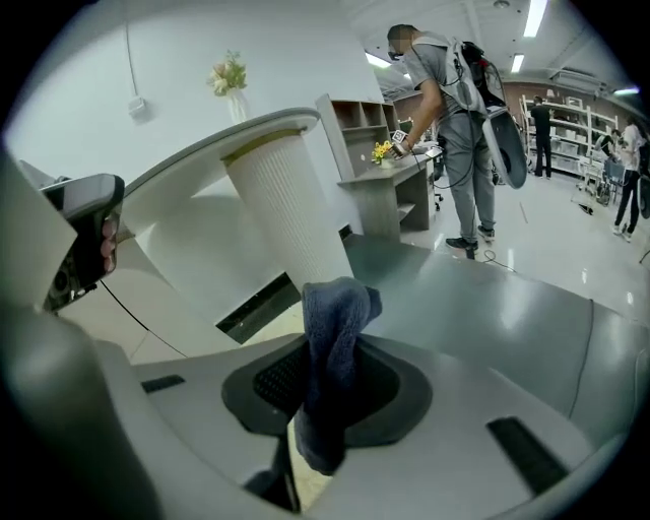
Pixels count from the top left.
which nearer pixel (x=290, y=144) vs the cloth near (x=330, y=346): the cloth near (x=330, y=346)
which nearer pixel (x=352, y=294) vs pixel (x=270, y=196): pixel (x=352, y=294)
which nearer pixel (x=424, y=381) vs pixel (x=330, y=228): pixel (x=424, y=381)
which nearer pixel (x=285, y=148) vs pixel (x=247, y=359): pixel (x=247, y=359)
